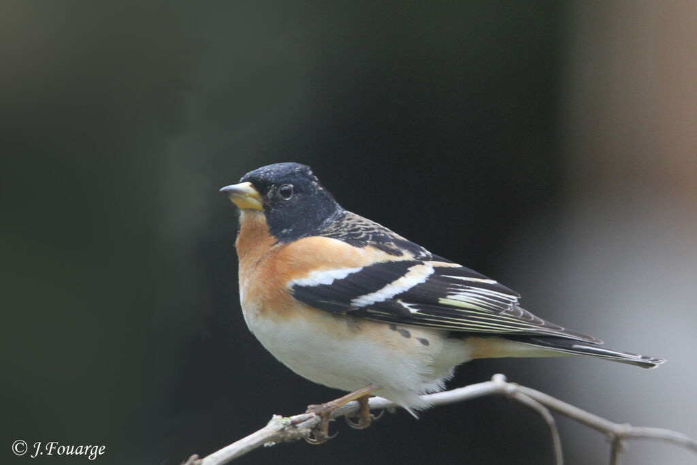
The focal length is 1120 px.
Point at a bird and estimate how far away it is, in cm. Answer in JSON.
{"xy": [374, 298], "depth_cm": 32.7}
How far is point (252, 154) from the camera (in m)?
0.373
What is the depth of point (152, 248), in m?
0.355
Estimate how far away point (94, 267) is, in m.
0.381
